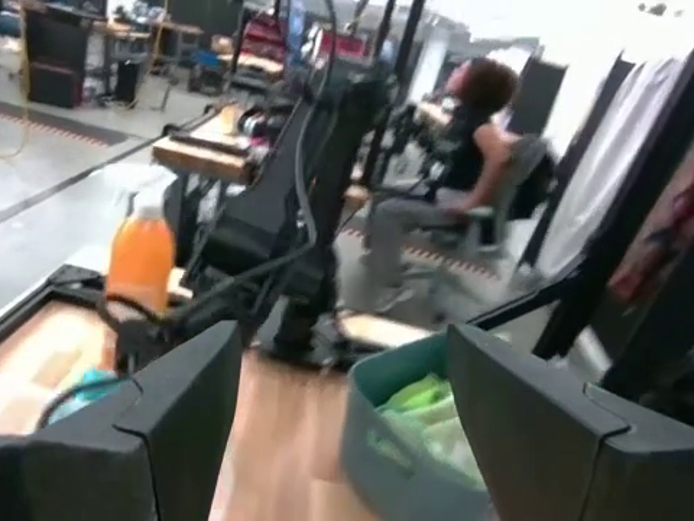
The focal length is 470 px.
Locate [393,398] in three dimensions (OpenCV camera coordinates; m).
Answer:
(0.055, 0.165, 0.565)

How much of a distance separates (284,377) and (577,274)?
1.377 feet

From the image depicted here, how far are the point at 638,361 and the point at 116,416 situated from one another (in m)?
2.63

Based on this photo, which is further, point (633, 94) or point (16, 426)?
point (633, 94)

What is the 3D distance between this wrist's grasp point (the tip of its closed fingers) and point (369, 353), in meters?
0.64

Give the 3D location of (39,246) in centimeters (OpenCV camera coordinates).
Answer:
(-164.9, -7.4, 236.7)

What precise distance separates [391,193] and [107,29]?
4354 millimetres

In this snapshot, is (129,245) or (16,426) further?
(129,245)

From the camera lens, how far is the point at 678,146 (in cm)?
58.2

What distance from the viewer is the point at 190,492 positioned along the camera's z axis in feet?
0.23

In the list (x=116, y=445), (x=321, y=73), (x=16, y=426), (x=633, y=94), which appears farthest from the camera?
(x=633, y=94)

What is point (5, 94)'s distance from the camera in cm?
446.8

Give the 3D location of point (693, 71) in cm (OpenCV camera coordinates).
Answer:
(38.6, -21.1, 55.7)

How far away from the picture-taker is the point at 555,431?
0.07 metres

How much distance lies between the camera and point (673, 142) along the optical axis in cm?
58.1

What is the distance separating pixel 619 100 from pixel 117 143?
4158 mm

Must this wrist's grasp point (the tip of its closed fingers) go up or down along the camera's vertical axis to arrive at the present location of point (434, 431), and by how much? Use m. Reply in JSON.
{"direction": "down", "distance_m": 0.157}

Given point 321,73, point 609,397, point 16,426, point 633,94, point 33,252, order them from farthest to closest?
point 633,94 > point 33,252 > point 321,73 > point 16,426 > point 609,397

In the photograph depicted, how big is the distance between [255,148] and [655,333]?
1.95m

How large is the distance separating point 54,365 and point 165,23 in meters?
5.28

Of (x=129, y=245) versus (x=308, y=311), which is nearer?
(x=129, y=245)

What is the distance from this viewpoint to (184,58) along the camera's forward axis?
499.6 centimetres

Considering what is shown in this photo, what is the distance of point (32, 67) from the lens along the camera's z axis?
4.41 m

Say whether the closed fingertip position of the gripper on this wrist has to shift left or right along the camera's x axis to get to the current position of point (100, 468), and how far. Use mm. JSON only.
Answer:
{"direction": "left", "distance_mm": 25}

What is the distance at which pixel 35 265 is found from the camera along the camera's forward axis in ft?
7.24

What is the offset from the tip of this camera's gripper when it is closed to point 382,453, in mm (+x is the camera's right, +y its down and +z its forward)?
(34, 171, 355)

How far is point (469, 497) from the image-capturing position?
0.41 metres
